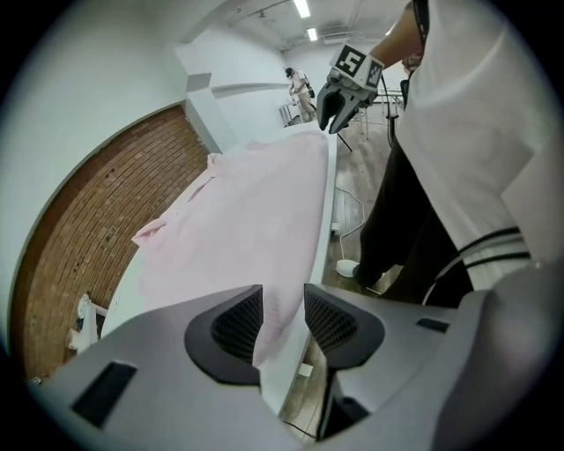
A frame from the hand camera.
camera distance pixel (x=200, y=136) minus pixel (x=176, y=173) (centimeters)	19
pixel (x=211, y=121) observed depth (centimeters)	131
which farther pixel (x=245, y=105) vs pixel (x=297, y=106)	pixel (x=297, y=106)
